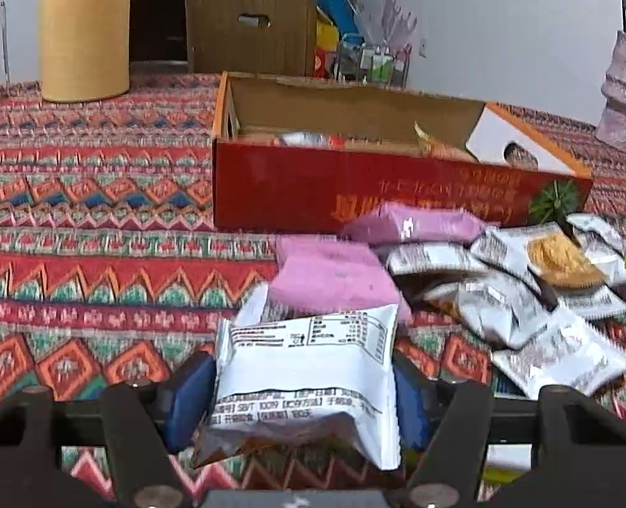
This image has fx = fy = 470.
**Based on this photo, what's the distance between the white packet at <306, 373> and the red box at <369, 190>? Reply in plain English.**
A string stretched from the white packet at <306, 373> to the red box at <369, 190> would measure 0.231 m.

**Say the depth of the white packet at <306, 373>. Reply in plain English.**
In this image, the depth of the white packet at <306, 373> is roughly 0.130 m.

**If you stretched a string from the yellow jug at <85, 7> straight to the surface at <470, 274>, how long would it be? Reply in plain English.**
The direct distance between the yellow jug at <85, 7> and the surface at <470, 274> works out to 0.594 m.

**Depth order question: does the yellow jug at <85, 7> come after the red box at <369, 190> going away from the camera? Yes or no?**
Yes

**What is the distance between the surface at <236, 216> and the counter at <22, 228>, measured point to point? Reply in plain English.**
The vector from the surface at <236, 216> to the counter at <22, 228> has a length of 0.168 m.

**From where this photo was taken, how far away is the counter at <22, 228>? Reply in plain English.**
From where the picture was taken, the counter at <22, 228> is about 0.311 m away.

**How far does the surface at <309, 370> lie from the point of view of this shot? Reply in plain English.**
From the lens, the surface at <309, 370> is about 0.131 m away.

